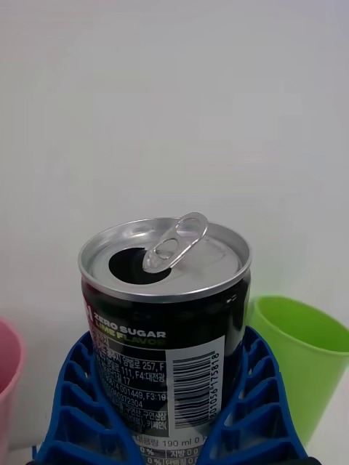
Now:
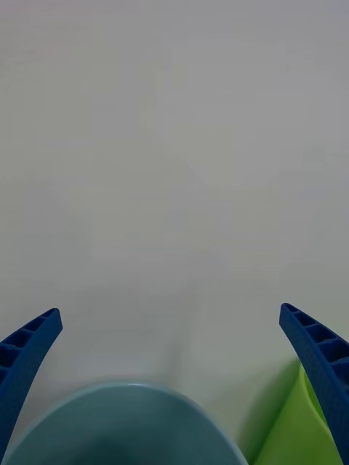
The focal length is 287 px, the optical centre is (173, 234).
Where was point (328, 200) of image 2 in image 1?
[262, 198]
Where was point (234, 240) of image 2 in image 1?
[215, 218]
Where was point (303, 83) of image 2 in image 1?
[245, 139]
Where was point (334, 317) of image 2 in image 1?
[273, 270]
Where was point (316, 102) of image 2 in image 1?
[252, 148]
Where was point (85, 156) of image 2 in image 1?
[148, 173]
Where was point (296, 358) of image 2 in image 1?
[253, 297]
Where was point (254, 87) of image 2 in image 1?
[223, 141]
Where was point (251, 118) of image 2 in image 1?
[222, 156]
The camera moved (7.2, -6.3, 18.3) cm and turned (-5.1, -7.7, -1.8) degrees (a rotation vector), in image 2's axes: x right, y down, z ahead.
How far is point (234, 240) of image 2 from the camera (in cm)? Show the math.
Match in image 1: (215, 218)
Lens distortion: small
Corrected for the turn = (215, 218) rotated by (5.1, 7.7, 1.8) degrees = (257, 193)
Shift in y = 193 - 240 = -47 px
Pixels from centre = 193 - 234 = -41 px
Depth = (focal length * move down - pixels from centre * move ahead) / shift = (287 * (-6.3) - (-41) * 18.3) / (-47) = (-1808.1 - (-750.3)) / (-47) = -1057.8 / (-47) = 22.5 cm
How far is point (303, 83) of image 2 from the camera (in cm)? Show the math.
Match in image 1: (245, 139)
Lens distortion: small
Corrected for the turn = (245, 139) rotated by (5.1, 7.7, 1.8) degrees = (295, 108)
Shift in y = 108 - 83 = 25 px
Pixels from centre = 108 - 234 = -126 px
Depth = (focal length * move down - pixels from centre * move ahead) / shift = (287 * (-6.3) - (-126) * 18.3) / 25 = (-1808.1 - (-2305.8)) / 25 = 497.7 / 25 = 19.9 cm
